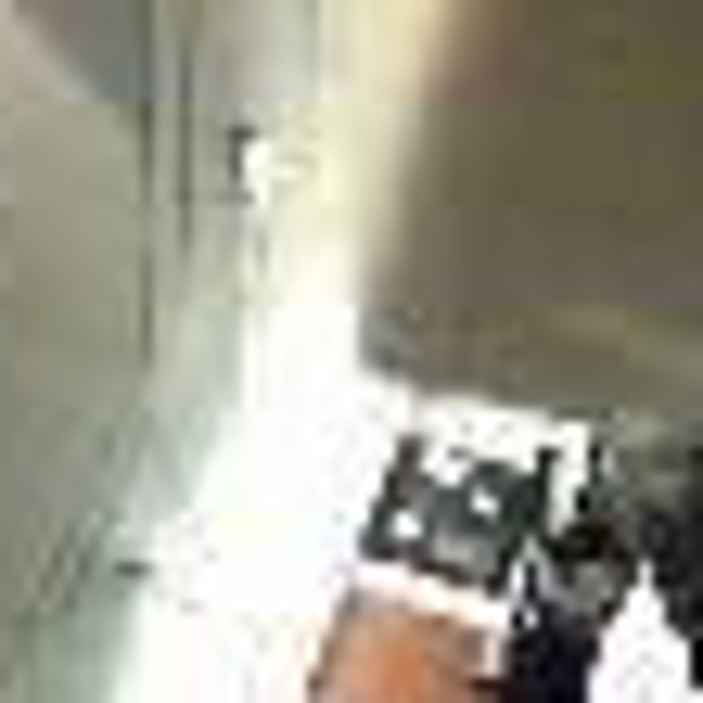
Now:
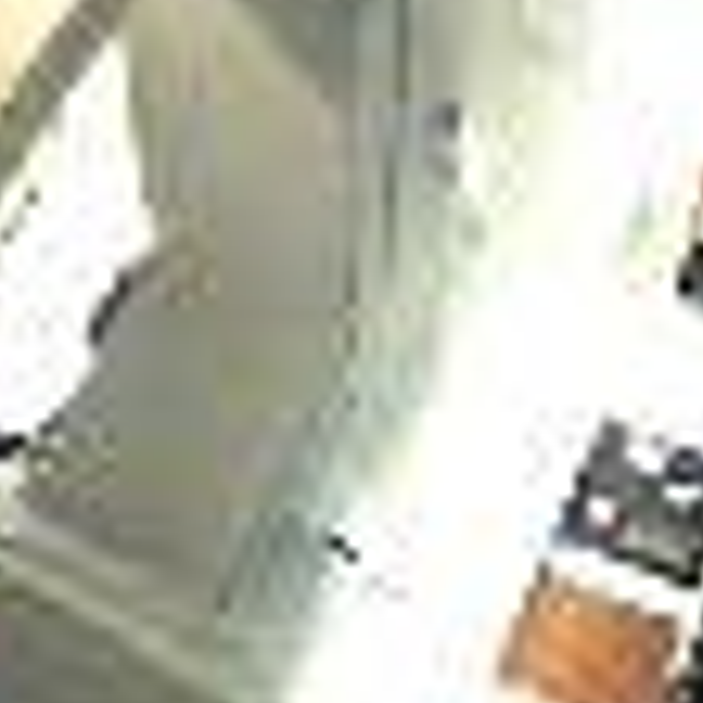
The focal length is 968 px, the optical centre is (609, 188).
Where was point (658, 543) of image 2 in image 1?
[463, 553]
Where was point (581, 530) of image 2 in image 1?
[386, 543]
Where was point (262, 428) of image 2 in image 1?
[58, 455]
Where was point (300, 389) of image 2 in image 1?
[96, 414]
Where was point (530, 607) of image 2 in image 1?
[338, 624]
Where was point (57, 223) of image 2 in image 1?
out of view
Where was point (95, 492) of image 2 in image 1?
out of view
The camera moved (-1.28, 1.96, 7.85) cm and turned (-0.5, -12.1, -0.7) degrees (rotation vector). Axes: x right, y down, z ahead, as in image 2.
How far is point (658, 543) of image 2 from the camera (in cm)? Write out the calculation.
Match in image 1: (463, 553)
Lens distortion: too large to triangulate
Depth by eye ≈ 665.8 cm
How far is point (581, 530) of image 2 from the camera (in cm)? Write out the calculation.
Match in image 1: (386, 543)
Lens distortion: too large to triangulate
Depth by eye ≈ 677.6 cm
